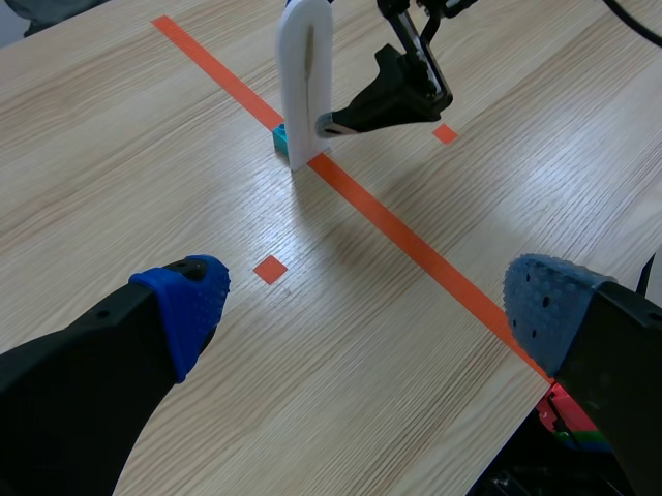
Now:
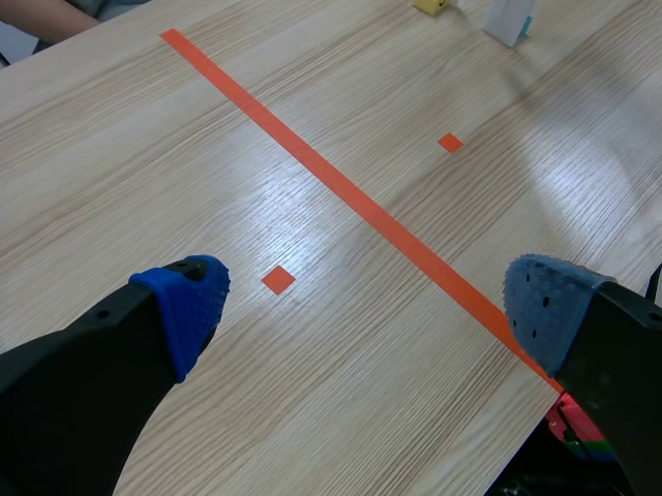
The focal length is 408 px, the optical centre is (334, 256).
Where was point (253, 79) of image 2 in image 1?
[247, 67]
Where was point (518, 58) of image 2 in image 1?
[514, 49]
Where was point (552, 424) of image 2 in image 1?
[543, 415]
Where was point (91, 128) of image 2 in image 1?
[81, 115]
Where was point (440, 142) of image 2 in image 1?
[434, 133]
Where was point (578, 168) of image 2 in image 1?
[572, 161]
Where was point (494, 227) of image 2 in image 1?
[488, 219]
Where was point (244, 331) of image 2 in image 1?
[236, 321]
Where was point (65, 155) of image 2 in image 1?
[55, 142]
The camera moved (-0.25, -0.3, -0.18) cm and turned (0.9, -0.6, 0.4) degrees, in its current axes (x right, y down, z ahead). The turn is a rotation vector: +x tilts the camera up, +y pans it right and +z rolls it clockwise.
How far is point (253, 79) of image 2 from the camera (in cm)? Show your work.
In image 1: (247, 67)
Lens distortion: small
With the camera's turn undone = (247, 67) rotated by (-0.9, 0.6, -0.4) degrees = (251, 76)
Disparity in y = 76 - 79 = -3 px, too small to triangulate
Estimated depth ≈ 43.0 cm
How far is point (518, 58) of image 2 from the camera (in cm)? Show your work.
In image 1: (514, 49)
Lens distortion: small
With the camera's turn undone = (514, 49) rotated by (-0.9, 0.6, -0.4) degrees = (516, 55)
Disparity in y = 55 - 58 = -3 px, too small to triangulate
Estimated depth ≈ 45.1 cm
